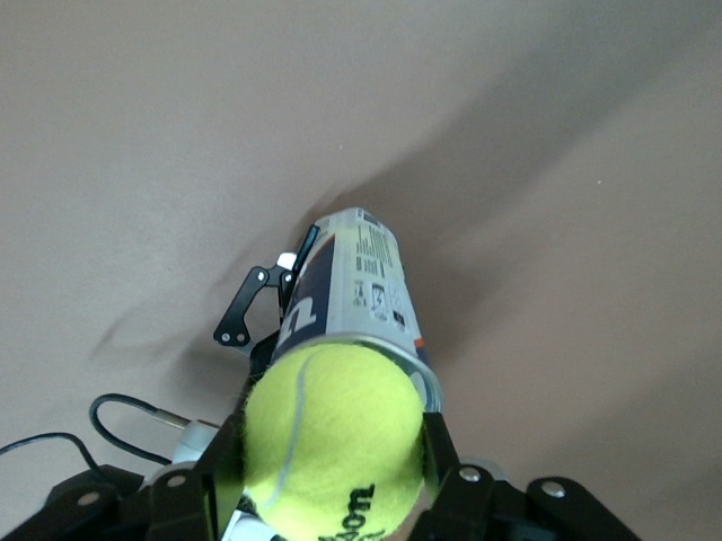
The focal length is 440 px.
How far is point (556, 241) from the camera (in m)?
0.353
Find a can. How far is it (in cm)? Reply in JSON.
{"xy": [350, 298], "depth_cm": 18.3}
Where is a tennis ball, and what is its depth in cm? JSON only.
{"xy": [334, 473], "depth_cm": 12.2}
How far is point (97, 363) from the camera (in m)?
0.407
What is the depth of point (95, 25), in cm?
29.1
